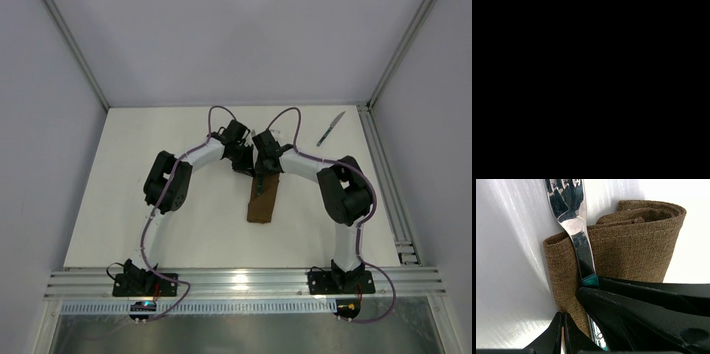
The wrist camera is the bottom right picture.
How far in the gripper's pointing direction does the fork at pixel (x=573, y=220) lie beyond the fingertips? (in m)
=> Something like 0.022 m.
For alignment with the fork at pixel (x=573, y=220), what lateral step should the arm take? (in m)
=> Something like 0.008 m right.
